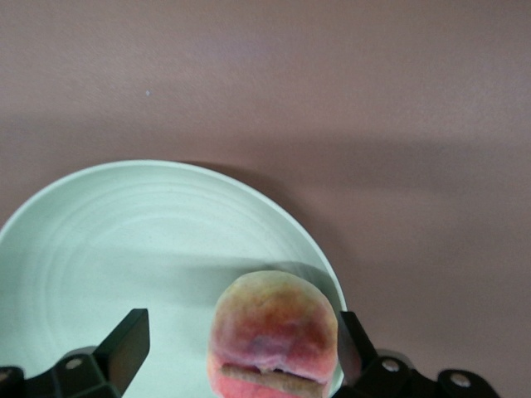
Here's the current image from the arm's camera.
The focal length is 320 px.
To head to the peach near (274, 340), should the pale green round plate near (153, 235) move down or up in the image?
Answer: down
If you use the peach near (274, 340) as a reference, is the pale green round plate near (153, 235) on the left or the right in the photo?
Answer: left
